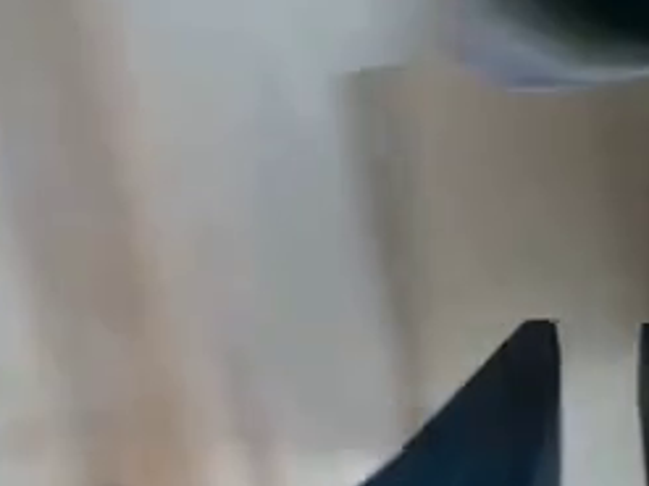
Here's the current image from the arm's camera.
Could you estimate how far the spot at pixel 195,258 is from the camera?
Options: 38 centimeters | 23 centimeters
23 centimeters
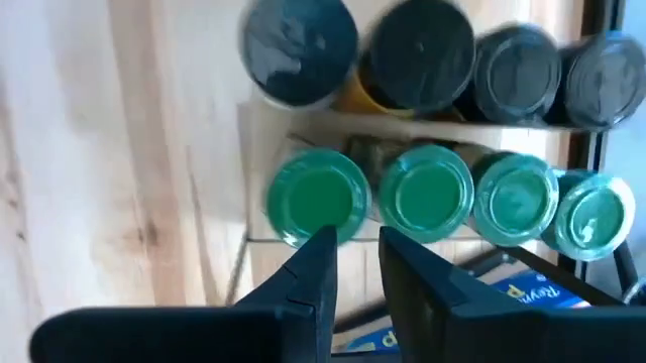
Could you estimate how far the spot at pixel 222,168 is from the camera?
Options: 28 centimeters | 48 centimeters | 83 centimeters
28 centimeters
